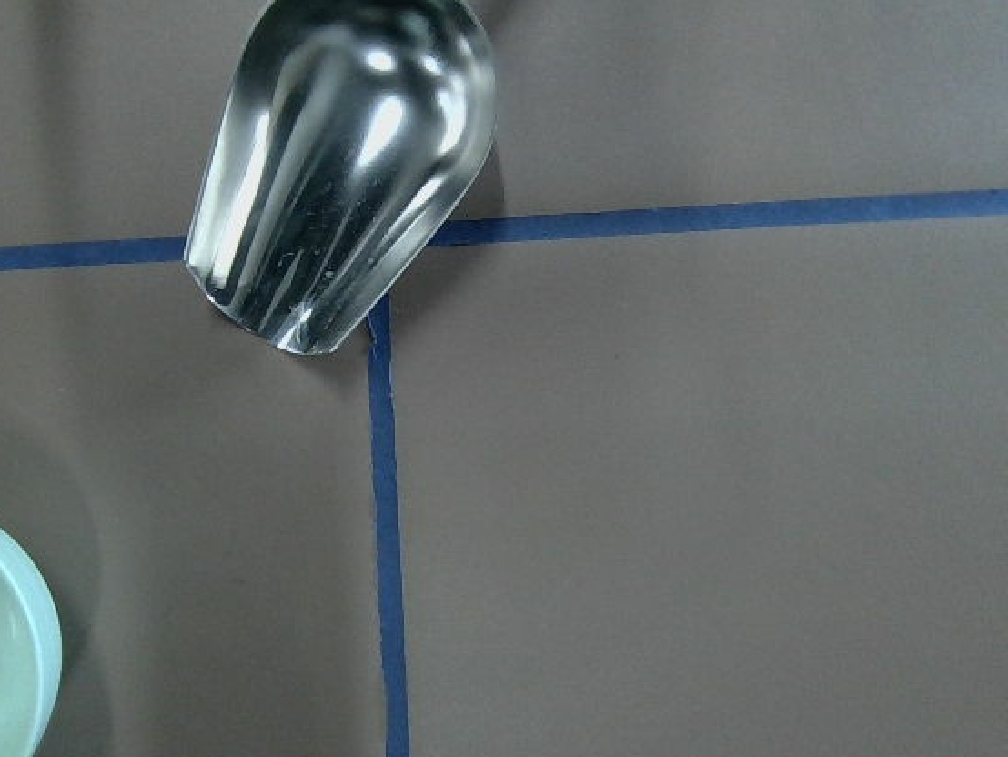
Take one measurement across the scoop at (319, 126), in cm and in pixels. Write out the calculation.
Physical size: about 9.7 cm
Edges: (228, 99), (479, 174)
Size in the image = sqrt((479 - 228)^2 + (174 - 99)^2) = 262 px
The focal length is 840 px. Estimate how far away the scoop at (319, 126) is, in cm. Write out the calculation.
Distance = focal length * physical size / size in the image = 840 * 9.7 / 262 = 31.1 cm
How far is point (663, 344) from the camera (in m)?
0.339
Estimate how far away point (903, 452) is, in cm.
33.5
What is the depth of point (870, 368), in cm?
33.5
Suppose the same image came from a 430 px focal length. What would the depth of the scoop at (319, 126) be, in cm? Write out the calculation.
Distance = focal length * physical size / size in the image = 430 * 9.7 / 262 = 15.9 cm
